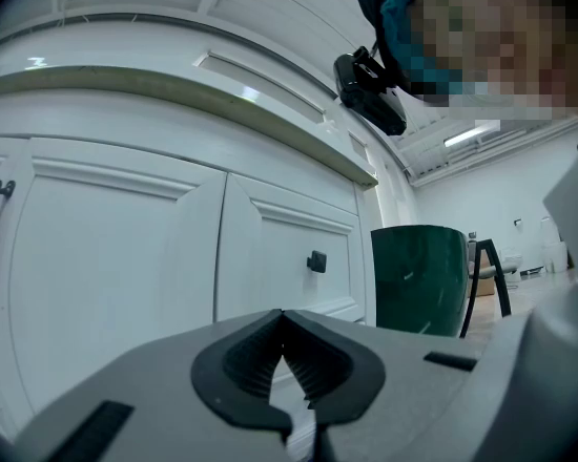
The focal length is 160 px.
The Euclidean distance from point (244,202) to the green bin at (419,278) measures 66 cm.
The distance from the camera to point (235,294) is 16 cm.
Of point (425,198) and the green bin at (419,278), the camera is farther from point (425,198).
